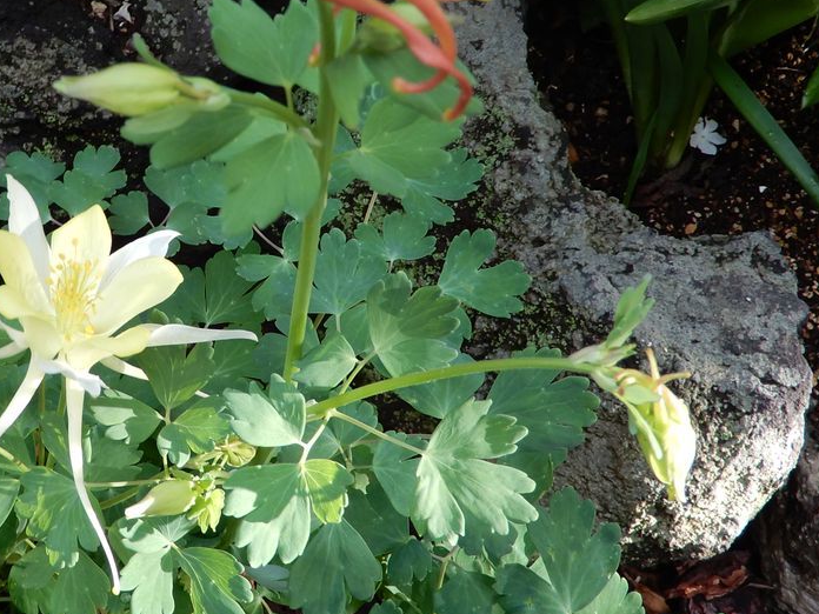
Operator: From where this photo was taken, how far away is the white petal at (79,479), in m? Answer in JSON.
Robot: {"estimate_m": 0.326}
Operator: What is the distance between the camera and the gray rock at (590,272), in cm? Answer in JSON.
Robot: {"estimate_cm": 47.8}
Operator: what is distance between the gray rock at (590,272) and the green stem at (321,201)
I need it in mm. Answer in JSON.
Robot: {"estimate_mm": 216}
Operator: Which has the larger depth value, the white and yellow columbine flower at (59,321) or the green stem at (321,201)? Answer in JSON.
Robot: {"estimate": "white and yellow columbine flower"}
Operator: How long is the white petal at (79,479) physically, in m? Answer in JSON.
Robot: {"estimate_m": 0.044}
